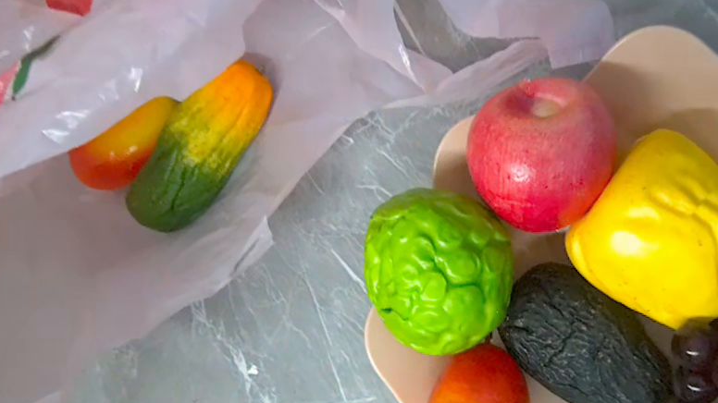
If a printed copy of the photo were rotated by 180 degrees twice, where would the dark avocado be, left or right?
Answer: right
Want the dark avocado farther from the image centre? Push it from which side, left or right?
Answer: left
